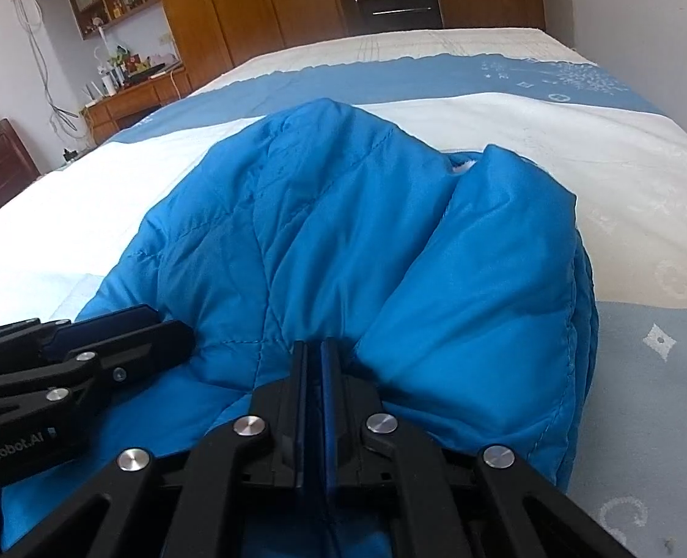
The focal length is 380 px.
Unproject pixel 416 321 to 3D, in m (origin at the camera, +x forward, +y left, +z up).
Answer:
(0.109, -0.021, -0.012)

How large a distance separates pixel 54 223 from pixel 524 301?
0.542m

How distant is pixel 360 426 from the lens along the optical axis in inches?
3.17

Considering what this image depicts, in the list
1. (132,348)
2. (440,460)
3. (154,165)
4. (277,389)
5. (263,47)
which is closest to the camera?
(440,460)

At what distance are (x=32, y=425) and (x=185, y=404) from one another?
0.055m

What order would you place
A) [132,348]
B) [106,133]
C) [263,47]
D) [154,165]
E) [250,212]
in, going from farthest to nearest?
[106,133] → [263,47] → [154,165] → [250,212] → [132,348]

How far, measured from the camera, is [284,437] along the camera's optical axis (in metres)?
0.077

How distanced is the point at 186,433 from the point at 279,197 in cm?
9.6

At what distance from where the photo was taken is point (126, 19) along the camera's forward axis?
1957 millimetres

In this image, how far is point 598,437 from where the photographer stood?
0.115 metres

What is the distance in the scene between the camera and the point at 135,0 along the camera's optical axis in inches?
70.27

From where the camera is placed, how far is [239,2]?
1.567 meters

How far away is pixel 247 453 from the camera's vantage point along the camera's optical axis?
0.071 m

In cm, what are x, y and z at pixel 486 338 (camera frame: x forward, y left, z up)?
(9.5, -3.8, -1.6)

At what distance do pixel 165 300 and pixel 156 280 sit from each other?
0.014 meters

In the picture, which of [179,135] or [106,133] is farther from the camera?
[106,133]

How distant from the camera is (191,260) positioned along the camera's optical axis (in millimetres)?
148

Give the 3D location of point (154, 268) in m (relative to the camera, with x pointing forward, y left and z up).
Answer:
(0.156, 0.085, 0.004)

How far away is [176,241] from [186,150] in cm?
37.7

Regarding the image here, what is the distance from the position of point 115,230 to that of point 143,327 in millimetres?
266

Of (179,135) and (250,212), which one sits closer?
(250,212)

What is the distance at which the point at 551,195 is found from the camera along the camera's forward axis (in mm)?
108
